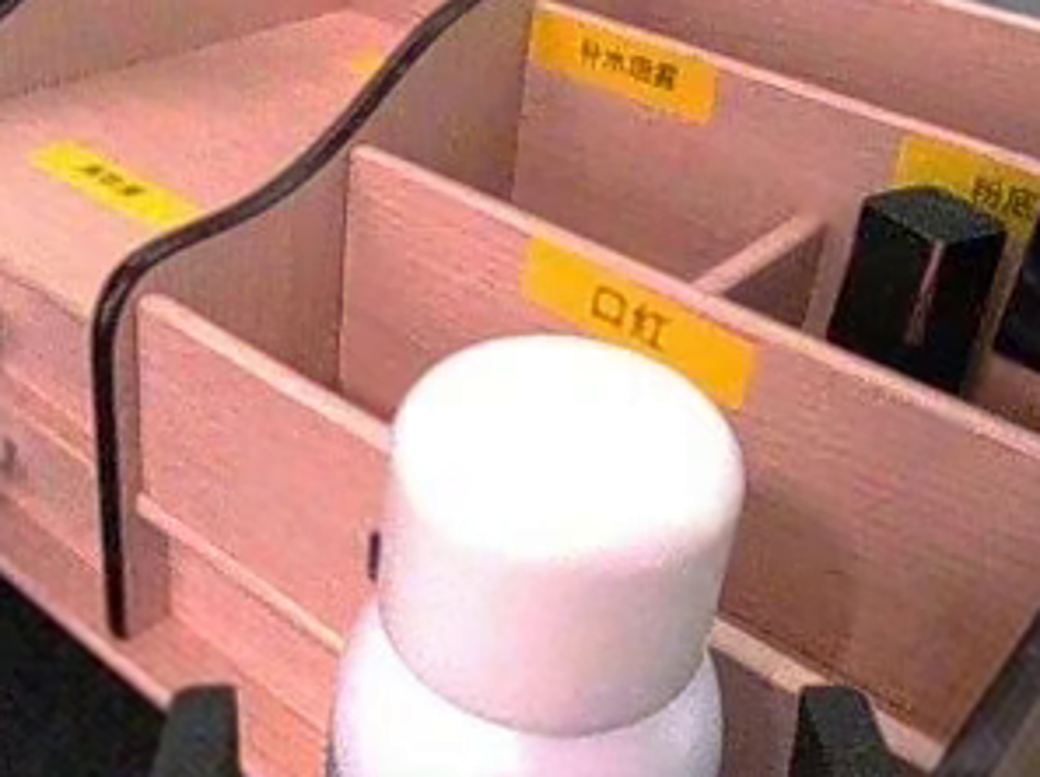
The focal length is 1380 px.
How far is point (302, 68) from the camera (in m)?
0.39
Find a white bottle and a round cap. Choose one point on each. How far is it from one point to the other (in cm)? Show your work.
White bottle: pixel (527, 694), depth ≈ 13.2 cm
Round cap: pixel (569, 477), depth ≈ 12.9 cm
Offset in the image plane ≈ 2.2 cm
Depth offset = 13.2 - 12.9 = 0.3 cm
Distance = √(offset in the image plane² + depth offset²) = √(2.2² + 0.3²) = 2.2 cm
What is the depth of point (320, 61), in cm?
40.1
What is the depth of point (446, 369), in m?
0.14
